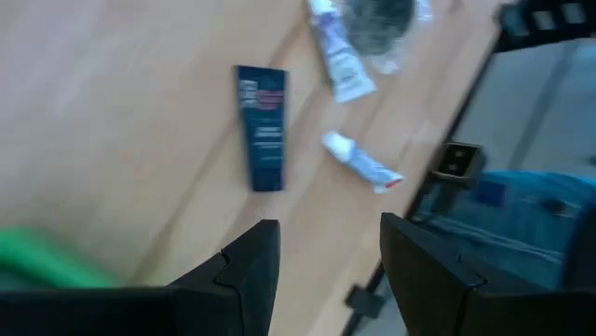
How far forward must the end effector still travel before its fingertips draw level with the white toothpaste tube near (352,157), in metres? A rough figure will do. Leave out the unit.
0.17
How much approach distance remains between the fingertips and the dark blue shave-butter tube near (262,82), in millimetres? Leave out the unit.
160
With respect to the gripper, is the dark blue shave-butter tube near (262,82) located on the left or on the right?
left
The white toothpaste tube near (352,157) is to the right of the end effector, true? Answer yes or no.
Yes
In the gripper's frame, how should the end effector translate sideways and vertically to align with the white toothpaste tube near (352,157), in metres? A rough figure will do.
right by 0.04; down by 0.03
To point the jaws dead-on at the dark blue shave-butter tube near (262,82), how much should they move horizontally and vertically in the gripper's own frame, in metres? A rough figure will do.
left by 0.04; up by 0.04
